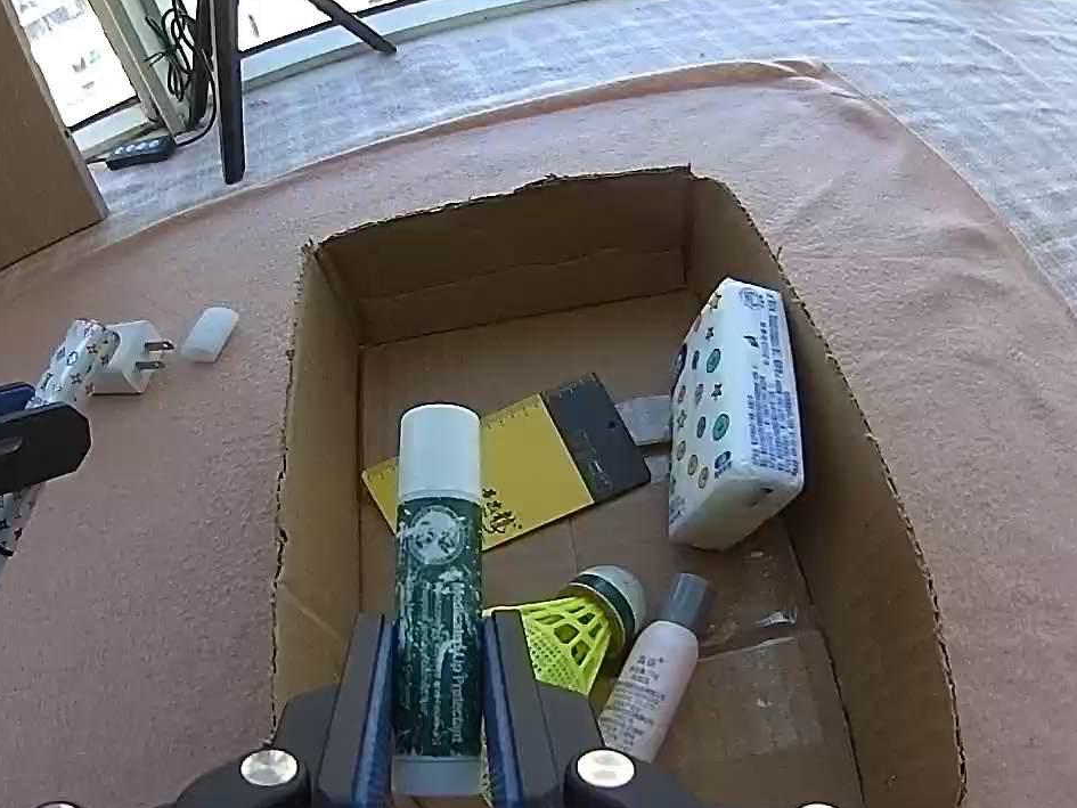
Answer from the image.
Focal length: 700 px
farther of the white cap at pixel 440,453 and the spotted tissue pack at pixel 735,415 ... spotted tissue pack
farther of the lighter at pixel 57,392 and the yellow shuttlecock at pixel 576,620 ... yellow shuttlecock
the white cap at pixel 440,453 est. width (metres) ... 0.015
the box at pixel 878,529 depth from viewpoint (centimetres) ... 17.0
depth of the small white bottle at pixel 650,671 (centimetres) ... 18.7
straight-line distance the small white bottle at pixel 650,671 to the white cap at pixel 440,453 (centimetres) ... 10.5
